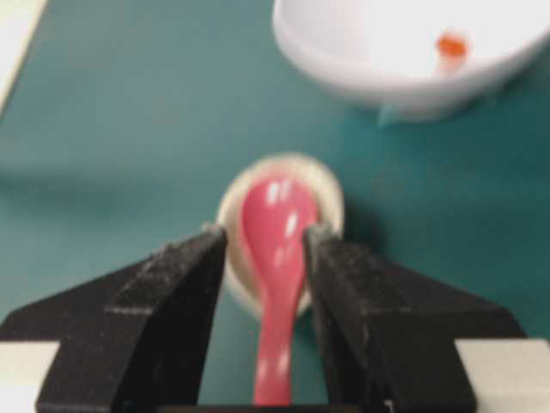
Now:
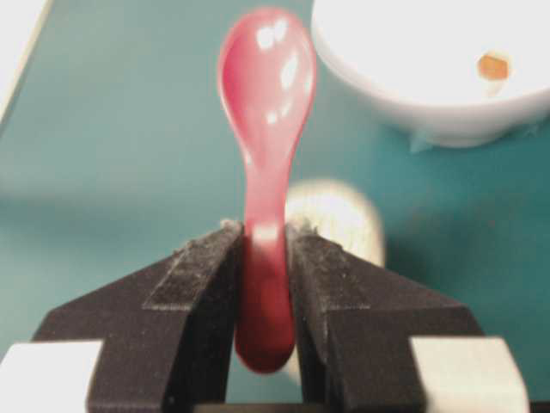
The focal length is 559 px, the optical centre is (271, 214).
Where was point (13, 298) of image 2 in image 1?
[26, 260]
